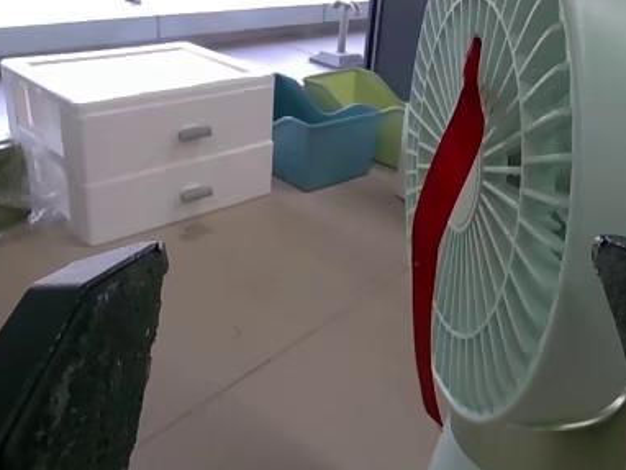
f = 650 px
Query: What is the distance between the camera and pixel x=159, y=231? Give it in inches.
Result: Relative to the camera, pixel x=159, y=231 sits at a depth of 19.6 inches.
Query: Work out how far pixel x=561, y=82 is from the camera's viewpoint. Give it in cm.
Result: In this image, the depth of pixel x=561, y=82 is roughly 12.9 centimeters.
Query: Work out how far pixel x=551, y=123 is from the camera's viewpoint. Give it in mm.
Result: The camera is separated from pixel x=551, y=123 by 126 millimeters.
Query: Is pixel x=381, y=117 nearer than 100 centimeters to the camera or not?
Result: Yes.
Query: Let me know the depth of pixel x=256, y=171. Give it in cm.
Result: Looking through the camera, pixel x=256, y=171 is about 55.4 centimeters away.
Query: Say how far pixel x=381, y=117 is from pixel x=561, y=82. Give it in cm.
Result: The real-world distance between pixel x=381, y=117 and pixel x=561, y=82 is approximately 50.3 centimeters.
